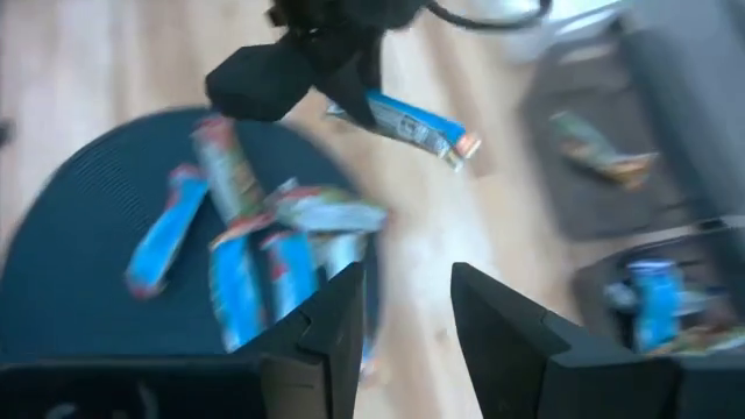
pointing line of jaws within 3.9 centimeters of the bar at <410, 123>
yes
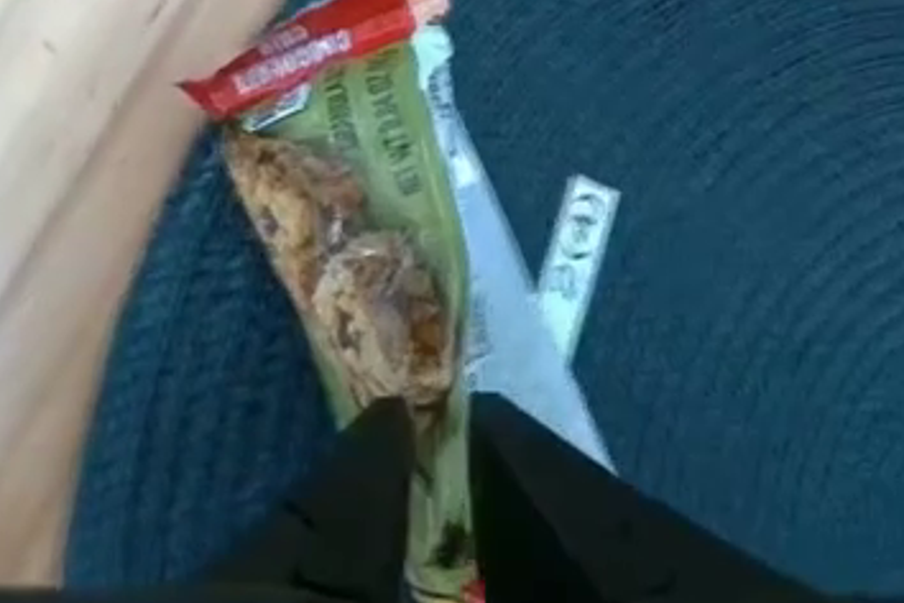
pointing line of jaws within 4 centimeters of the white strip
yes
